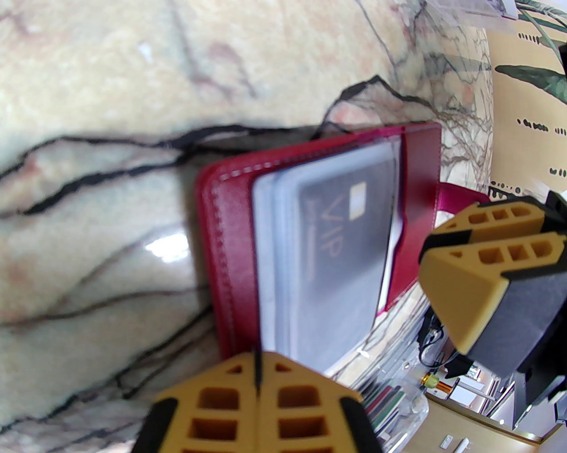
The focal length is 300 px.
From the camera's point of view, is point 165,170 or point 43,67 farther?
point 165,170

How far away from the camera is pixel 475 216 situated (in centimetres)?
10.3

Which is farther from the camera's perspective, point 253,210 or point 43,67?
point 253,210

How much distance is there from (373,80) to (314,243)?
70 mm

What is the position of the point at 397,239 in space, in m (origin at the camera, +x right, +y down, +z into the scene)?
(0.070, 0.011, 0.135)

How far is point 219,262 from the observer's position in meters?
0.07

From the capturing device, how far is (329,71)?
0.08 meters

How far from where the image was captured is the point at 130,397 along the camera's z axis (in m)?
0.07

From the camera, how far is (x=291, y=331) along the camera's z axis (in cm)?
9.0

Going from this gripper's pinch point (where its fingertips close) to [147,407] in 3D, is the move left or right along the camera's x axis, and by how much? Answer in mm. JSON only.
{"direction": "left", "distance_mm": 29}

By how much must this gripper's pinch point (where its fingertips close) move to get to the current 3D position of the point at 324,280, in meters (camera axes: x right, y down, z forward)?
(0.027, -0.025, 0.001)

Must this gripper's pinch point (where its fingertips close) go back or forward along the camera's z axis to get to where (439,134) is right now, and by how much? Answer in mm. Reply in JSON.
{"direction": "forward", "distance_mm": 56}

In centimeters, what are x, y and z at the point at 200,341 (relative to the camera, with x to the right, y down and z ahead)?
(-1.7, 3.6, 8.0)

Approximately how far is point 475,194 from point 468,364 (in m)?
0.67

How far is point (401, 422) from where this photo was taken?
0.588ft

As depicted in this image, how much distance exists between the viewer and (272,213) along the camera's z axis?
0.07 m

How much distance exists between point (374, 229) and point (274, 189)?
59 millimetres

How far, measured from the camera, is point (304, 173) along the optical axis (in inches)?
2.88

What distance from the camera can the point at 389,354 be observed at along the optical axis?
21.7 centimetres

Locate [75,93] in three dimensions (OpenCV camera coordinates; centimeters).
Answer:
(-3.5, -2.4, 4.4)

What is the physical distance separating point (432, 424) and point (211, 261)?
3453 millimetres

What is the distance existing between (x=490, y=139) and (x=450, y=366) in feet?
1.87

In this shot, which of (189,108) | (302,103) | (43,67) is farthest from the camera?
(302,103)

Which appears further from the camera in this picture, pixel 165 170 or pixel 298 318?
pixel 298 318

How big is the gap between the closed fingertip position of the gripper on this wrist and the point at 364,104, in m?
0.10

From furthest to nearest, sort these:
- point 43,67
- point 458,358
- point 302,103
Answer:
point 458,358 → point 302,103 → point 43,67

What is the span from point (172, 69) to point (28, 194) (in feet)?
0.13
